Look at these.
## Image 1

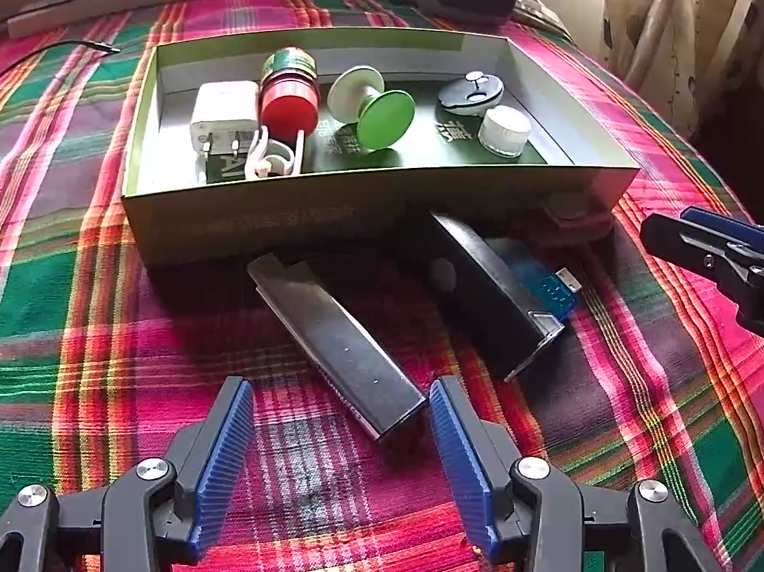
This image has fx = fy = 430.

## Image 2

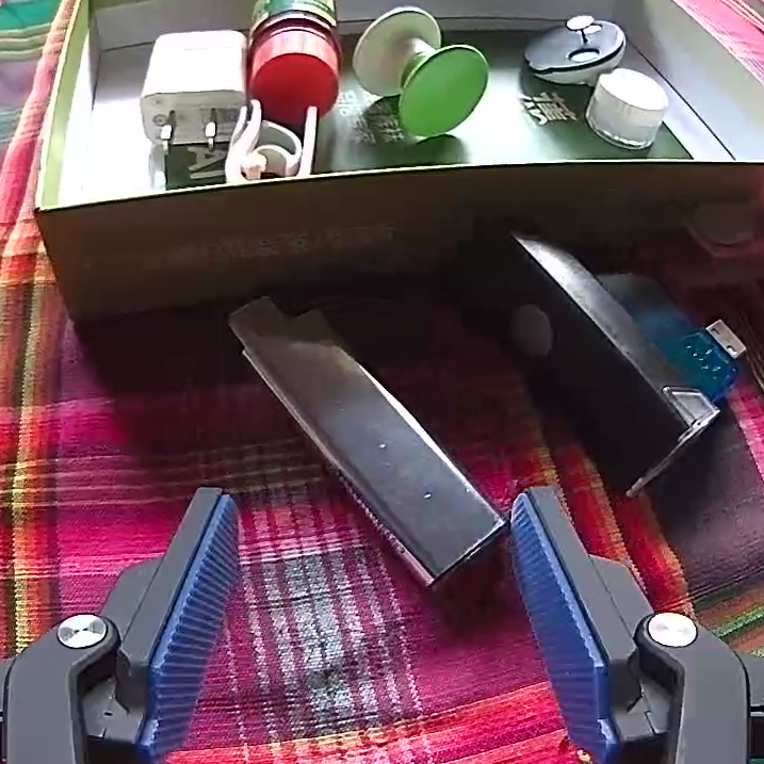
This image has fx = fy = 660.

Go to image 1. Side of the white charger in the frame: left.
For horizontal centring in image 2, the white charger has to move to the right.
